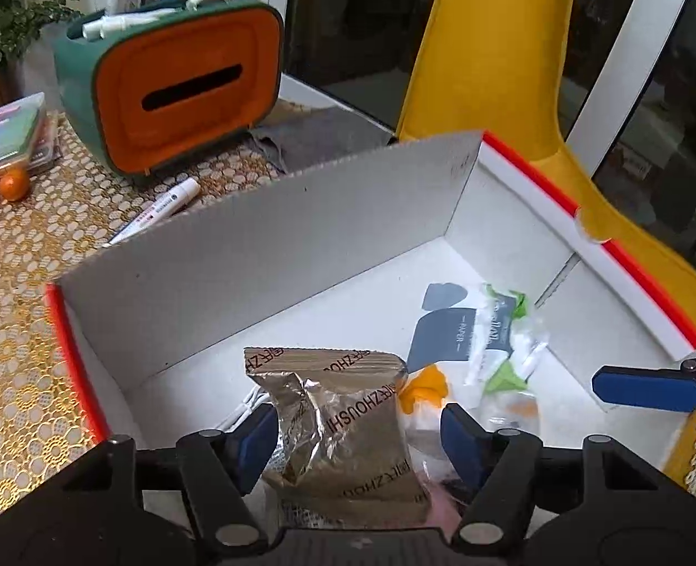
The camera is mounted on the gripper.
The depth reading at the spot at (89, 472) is 0.07 metres.
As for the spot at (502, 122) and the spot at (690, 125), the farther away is the spot at (690, 125).
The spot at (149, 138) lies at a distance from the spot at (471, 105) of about 0.31 metres.
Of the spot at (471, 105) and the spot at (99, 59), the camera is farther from the spot at (471, 105).
